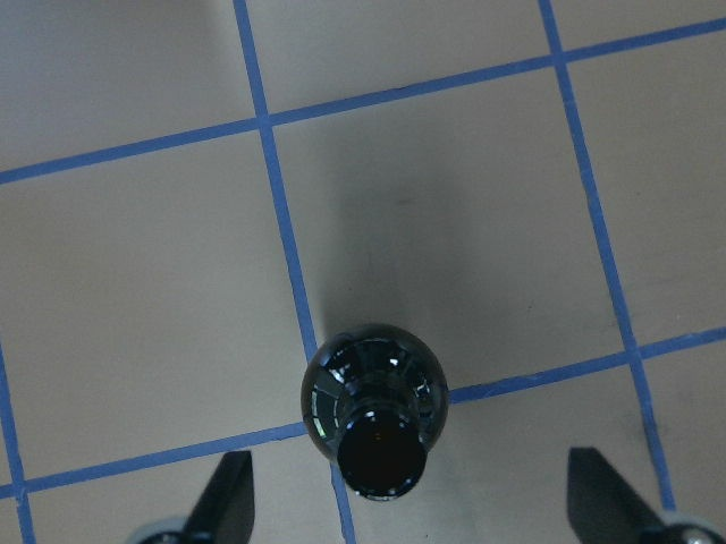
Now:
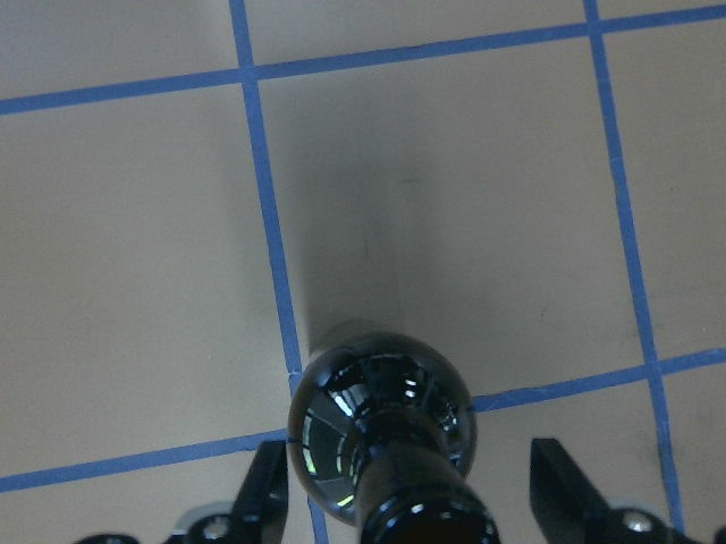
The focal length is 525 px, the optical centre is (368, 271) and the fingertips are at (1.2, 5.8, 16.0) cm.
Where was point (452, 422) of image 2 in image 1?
[425, 391]
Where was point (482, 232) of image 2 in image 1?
[471, 241]
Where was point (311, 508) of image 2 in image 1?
[335, 489]
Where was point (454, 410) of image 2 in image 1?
[428, 383]
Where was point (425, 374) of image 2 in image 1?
[406, 354]
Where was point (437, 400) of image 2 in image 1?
[414, 374]
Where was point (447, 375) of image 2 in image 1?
[425, 355]
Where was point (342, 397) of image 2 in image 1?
[338, 372]
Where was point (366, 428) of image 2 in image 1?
[355, 392]
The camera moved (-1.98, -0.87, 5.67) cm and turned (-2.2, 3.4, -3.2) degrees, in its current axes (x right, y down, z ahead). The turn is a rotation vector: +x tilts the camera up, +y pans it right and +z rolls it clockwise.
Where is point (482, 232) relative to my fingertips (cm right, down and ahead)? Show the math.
Match in image 1: (471, 241)
Lens distortion: small
With the camera's turn undone = (471, 241) rotated by (2.2, -3.4, 3.2) degrees = (441, 226)
Parallax in x = 441 - 482 = -41 px
Pixels from centre = 441 - 368 = 73 px
Depth = (focal length * move right - pixels from centre * move ahead) / parallax = (525 * (-1.98) - 73 * 5.67) / (-41) = (-1039.5 - 413.91) / (-41) = -1453.41 / (-41) = 35.4 cm
Right of the camera = (x - centre x) * depth / focal length = (482 - 368) * 35.4 / 525 = 7.7 cm
Down from the camera = (y - centre y) * depth / focal length = (232 - 271) * 35.4 / 525 = -2.6 cm
Offset = (right, down, depth) - fingertips = (7.7, -2.6, 35.4) - (1.2, 5.8, 16.0) = (6.5, -8.4, 19.4) cm
Would the fingertips close on that exact spot? no
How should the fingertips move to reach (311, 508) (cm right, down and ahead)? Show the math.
Match in image 1: (335, 489)
Lens distortion: small
With the camera's turn undone = (335, 489) rotated by (2.2, -3.4, 3.2) degrees = (293, 464)
Parallax in y = 464 - 508 = -44 px
Pixels from centre = 464 - 271 = 193 px
Depth = (focal length * move down - pixels from centre * move ahead) / parallax = (525 * (-0.87) - 193 * 5.67) / (-44) = (-456.75 - 1094.31) / (-44) = -1551.06 / (-44) = 35.3 cm
Right of the camera = (x - centre x) * depth / focal length = (311 - 368) * 35.3 / 525 = -3.8 cm
Down from the camera = (y - centre y) * depth / focal length = (508 - 271) * 35.3 / 525 = 15.9 cm
Offset = (right, down, depth) - fingertips = (-3.8, 15.9, 35.3) - (1.2, 5.8, 16.0) = (-5.0, 10.1, 19.3) cm
Would the fingertips close on that exact spot? no
